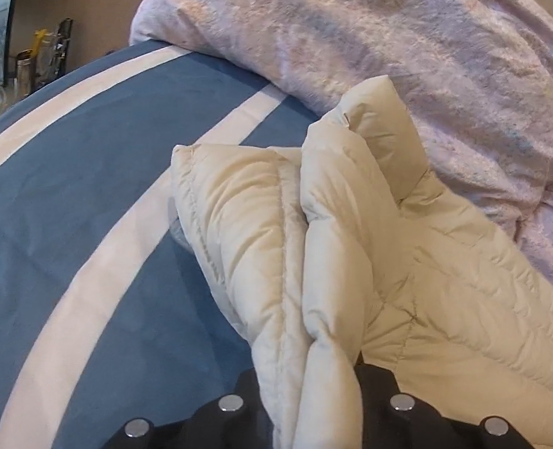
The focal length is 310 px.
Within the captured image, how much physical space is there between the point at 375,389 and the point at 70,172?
201mm

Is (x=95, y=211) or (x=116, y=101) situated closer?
(x=95, y=211)

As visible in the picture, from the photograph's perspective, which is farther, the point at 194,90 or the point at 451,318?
the point at 194,90

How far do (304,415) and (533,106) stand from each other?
44.1cm

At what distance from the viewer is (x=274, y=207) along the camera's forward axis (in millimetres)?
119

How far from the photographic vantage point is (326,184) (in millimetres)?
125

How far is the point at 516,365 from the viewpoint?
14.5 cm

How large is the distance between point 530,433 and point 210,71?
444 mm

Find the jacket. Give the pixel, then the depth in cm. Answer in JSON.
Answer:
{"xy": [445, 292], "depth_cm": 16.6}

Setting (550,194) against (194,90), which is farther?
(550,194)

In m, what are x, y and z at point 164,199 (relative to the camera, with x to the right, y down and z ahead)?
(-0.070, -0.017, 0.187)

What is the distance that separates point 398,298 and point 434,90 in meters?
0.281

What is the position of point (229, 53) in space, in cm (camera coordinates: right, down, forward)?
(-5.8, -19.4, 31.2)

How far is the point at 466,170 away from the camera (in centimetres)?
33.7

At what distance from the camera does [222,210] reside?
11.9 cm

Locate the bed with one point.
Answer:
(39, 241)

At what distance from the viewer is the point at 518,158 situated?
0.332 m

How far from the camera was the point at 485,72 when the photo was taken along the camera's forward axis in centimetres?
28.4

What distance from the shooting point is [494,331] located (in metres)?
0.157
